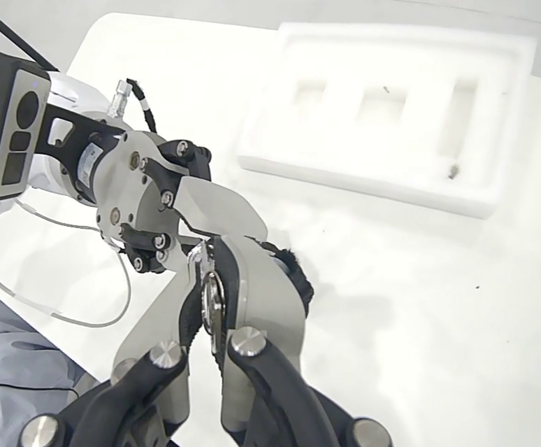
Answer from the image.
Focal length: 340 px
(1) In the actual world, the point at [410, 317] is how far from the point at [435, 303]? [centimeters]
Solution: roughly 3.1 cm
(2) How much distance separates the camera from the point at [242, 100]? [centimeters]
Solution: roughly 52.2 cm
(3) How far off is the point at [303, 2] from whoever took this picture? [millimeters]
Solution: roughly 1273 mm
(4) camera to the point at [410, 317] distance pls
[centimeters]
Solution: roughly 38.9 cm
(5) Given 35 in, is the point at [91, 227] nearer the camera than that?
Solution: yes
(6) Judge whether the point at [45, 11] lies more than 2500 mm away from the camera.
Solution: no
